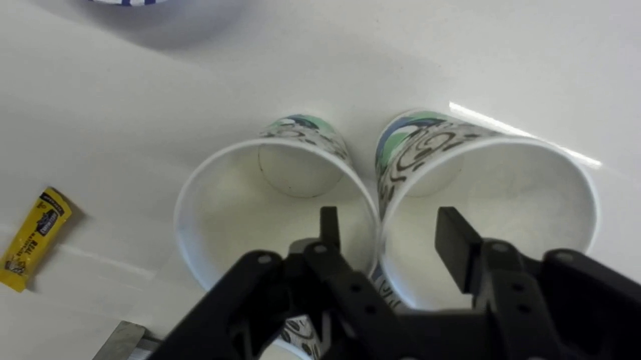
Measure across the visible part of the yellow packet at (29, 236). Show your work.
Actual span ≈ 2.6 cm
Endpoints: (19, 230), (47, 248)
Span in the image = √((47 - 19)² + (248 - 230)²) = 33 px
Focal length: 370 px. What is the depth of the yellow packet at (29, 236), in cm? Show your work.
Distance = focal length · actual span / span in the image = 370 · 2.6 / 33 = 29.2 cm
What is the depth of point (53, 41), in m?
0.233
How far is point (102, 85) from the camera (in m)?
0.243
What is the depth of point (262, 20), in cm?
22.3
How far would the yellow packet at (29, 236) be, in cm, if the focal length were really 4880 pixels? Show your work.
Distance = focal length · actual span / span in the image = 4880 · 2.6 / 33 = 384.5 cm
